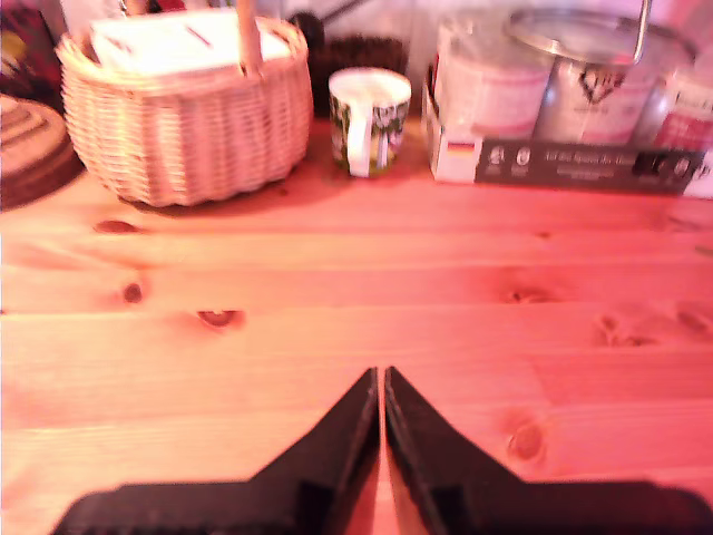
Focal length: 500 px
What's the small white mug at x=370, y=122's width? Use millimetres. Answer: 73 millimetres
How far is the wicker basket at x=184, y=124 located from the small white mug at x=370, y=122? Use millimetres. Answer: 169 millimetres
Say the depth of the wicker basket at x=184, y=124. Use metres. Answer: 0.406 metres
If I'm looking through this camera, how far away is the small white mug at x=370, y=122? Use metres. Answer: 0.479 metres
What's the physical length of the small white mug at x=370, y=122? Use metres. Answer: 0.115 metres
